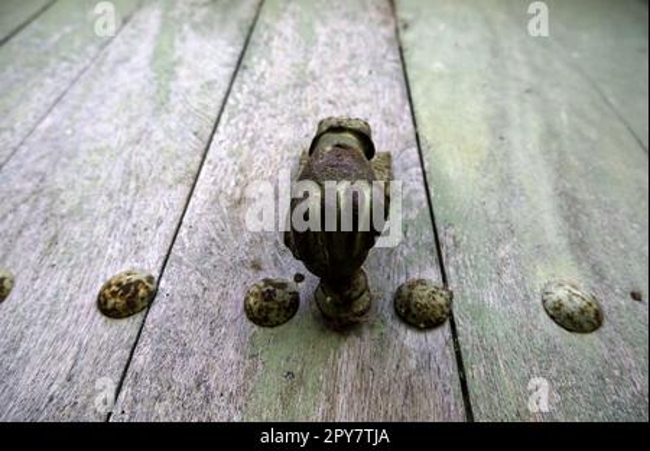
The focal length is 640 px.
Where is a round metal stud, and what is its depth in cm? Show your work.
Pixel: (572, 307)
Edge pixels: (543, 288), (600, 325)
Apparent size = sqrt((600 - 543)**2 + (325 - 288)**2) = 68 px
True size ~ 3.9 cm
Distance from the camera = focal length * true size / apparent size = 640 * 3.9 / 68 = 36.7 cm
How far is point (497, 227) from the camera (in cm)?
40.7
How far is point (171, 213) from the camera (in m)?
0.398
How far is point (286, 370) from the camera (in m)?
0.327
